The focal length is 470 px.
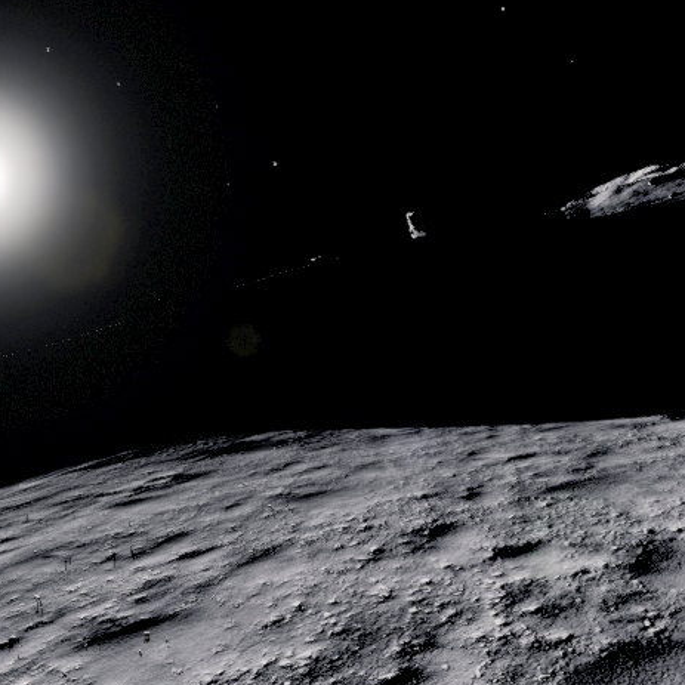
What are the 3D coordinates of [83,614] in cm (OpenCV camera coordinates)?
(-288, 305, 482)

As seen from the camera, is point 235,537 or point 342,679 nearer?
point 342,679

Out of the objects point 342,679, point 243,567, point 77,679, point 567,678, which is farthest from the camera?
point 243,567

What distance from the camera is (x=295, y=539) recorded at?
243 inches

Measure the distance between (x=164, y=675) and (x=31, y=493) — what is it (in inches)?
496

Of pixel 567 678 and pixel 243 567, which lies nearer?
pixel 567 678

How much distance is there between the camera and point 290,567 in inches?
206

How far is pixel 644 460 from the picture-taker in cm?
751

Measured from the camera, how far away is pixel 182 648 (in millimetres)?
3817

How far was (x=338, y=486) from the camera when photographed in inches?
337

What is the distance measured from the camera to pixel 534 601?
151 inches

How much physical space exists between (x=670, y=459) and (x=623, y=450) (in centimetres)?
88

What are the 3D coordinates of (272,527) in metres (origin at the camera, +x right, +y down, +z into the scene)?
(-1.06, 2.85, 6.86)

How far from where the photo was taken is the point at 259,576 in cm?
512

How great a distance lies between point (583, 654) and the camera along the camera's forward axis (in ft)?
10.1

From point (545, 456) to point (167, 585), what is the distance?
6651 mm

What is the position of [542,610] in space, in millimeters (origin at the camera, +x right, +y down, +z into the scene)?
(1586, 2166, 3680)

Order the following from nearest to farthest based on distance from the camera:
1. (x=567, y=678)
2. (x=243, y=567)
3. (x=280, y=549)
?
(x=567, y=678), (x=243, y=567), (x=280, y=549)

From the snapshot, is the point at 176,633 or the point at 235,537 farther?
the point at 235,537

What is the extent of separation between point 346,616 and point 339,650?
1.61 feet

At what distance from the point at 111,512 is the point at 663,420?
37.2ft

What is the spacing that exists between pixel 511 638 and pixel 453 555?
62.7 inches

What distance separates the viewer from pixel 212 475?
1085 centimetres
